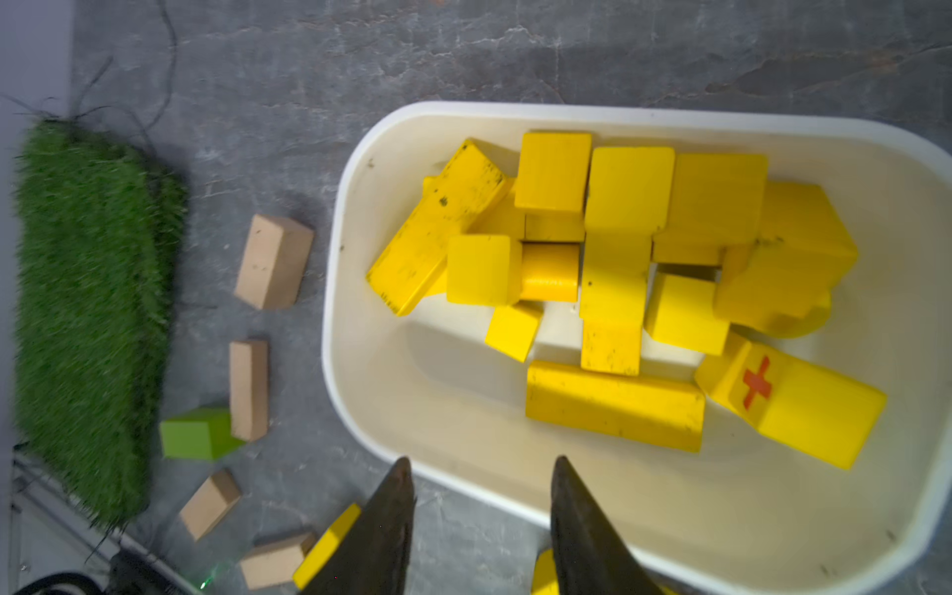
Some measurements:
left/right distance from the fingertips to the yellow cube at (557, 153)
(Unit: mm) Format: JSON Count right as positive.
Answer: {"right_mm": 32}
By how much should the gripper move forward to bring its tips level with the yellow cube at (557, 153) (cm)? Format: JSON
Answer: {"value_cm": 8.4}
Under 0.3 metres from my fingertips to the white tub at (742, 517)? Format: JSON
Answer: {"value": true}
